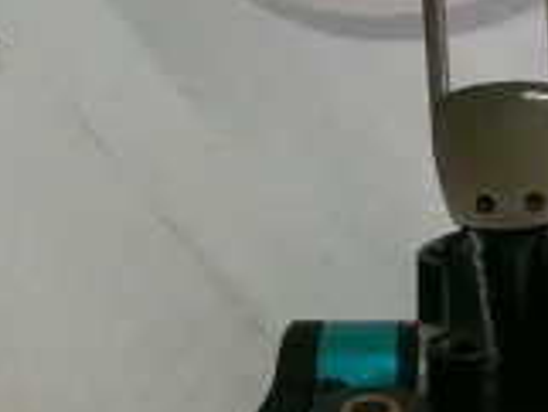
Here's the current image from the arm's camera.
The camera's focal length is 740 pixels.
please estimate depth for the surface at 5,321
0.242 m
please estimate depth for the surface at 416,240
0.203 m
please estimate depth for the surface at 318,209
0.215 m
